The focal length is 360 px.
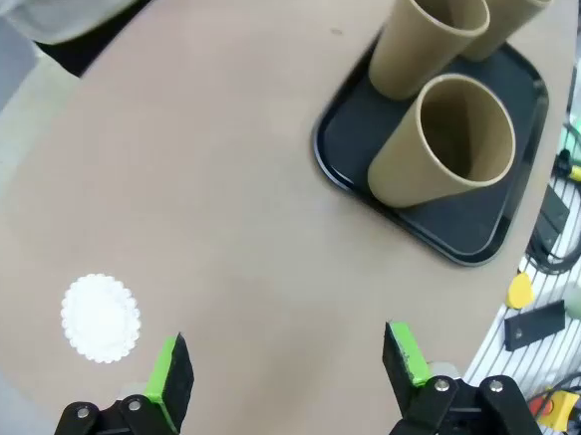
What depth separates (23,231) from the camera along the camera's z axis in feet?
1.12

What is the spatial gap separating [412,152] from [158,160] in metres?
0.26

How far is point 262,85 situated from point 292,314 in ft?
0.83

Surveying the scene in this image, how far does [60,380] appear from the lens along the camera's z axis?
322mm

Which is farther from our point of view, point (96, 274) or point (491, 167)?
point (96, 274)

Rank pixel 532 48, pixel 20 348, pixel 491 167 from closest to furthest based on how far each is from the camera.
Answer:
1. pixel 491 167
2. pixel 20 348
3. pixel 532 48

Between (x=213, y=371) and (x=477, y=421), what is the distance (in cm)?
30.6

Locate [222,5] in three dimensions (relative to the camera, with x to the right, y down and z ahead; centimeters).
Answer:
(-8.7, -27.4, 40.6)

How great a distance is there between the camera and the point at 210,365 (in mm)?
343

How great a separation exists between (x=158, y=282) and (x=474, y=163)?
32.4 centimetres

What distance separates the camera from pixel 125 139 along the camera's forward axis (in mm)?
369

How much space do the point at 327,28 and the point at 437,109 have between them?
0.678ft

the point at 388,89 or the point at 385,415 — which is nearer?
the point at 385,415

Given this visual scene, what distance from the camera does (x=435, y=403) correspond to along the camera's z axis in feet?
0.28

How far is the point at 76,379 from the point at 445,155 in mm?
462

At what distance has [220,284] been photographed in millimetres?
356

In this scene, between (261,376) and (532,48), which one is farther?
(532,48)

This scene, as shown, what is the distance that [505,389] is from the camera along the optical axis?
0.09 m

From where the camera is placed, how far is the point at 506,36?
1.152 feet

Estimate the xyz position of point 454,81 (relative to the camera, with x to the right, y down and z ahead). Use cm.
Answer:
(12.5, -10.3, 24.2)

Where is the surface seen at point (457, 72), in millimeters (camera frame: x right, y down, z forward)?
(223, -193, 419)

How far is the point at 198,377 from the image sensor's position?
340mm

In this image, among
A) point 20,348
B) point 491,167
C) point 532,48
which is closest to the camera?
point 491,167
